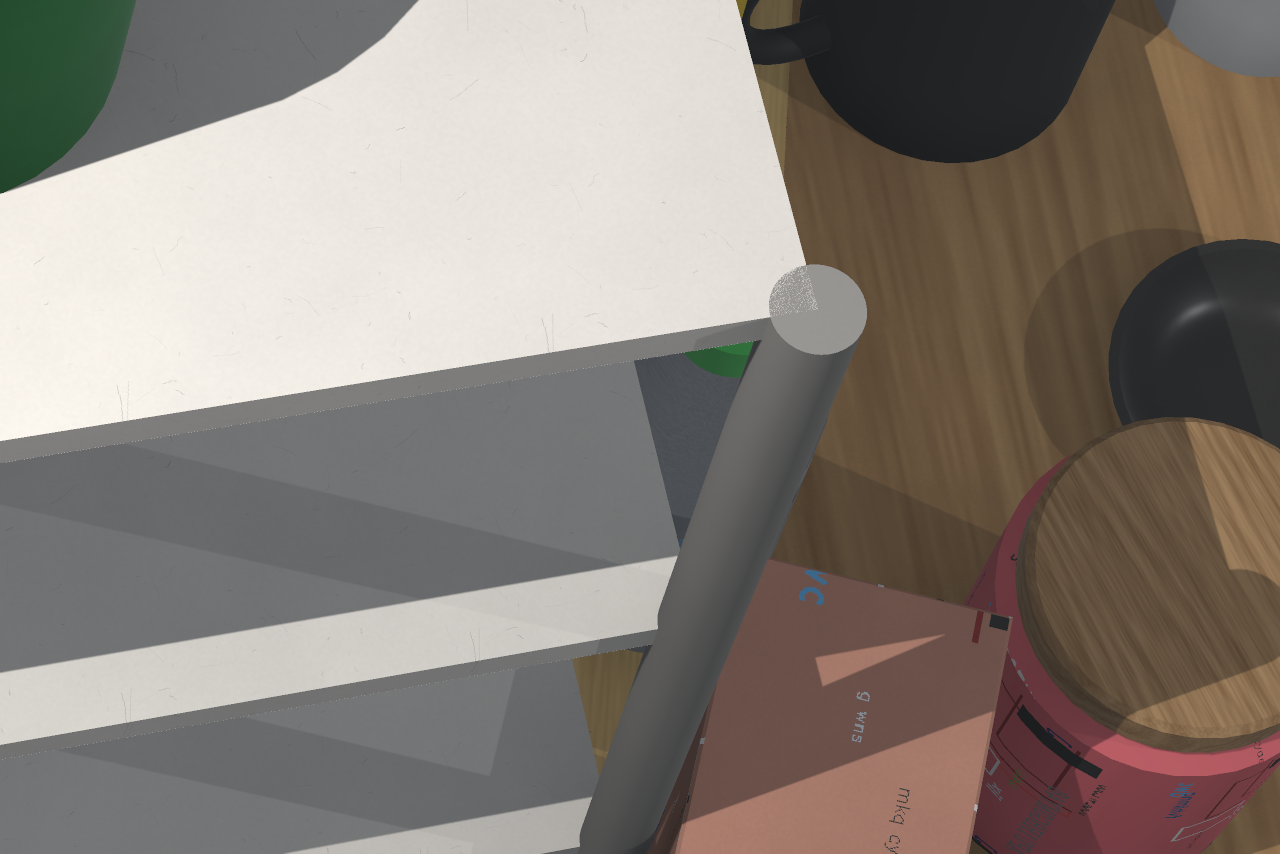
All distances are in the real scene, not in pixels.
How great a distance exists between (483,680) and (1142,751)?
0.542 feet

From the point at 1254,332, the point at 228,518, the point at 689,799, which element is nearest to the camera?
the point at 228,518

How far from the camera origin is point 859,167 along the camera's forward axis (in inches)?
42.89

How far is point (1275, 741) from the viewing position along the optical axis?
0.92m

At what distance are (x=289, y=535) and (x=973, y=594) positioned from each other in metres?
0.29

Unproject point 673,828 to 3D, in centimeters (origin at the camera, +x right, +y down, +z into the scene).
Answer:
(0.7, 8.9, 85.4)

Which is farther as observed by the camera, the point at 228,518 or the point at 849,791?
the point at 849,791

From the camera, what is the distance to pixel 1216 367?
1.07 meters

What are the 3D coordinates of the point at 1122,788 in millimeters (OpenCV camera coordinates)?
(116, 87, 931)

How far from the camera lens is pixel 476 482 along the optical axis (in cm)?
72.6

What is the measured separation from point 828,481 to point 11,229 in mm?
493

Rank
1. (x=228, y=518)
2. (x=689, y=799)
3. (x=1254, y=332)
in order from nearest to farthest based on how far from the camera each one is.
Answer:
1. (x=228, y=518)
2. (x=689, y=799)
3. (x=1254, y=332)

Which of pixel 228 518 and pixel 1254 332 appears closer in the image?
pixel 228 518

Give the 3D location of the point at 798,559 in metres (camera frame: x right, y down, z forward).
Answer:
(0.043, 0.036, 1.041)

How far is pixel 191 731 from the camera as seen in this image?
2.776 ft

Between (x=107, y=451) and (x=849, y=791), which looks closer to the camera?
(x=107, y=451)

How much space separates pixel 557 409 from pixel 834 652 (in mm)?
136

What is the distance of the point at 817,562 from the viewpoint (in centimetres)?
104.1

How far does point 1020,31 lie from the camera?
1023 millimetres

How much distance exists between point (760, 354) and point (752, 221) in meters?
0.02

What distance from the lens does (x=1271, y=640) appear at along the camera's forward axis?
91.2cm

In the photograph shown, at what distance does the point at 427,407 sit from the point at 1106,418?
378mm

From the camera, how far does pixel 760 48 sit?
3.485 ft
